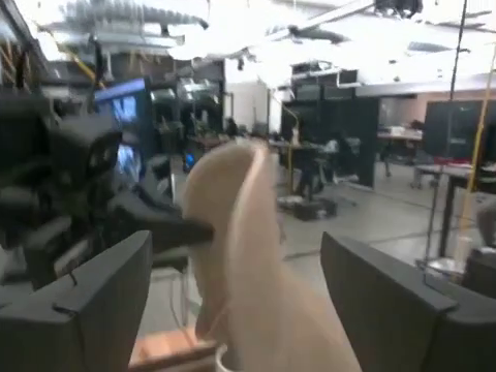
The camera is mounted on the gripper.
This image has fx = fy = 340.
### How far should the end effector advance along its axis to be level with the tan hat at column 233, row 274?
Approximately 0.059 m

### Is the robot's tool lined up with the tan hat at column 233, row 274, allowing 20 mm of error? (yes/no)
No

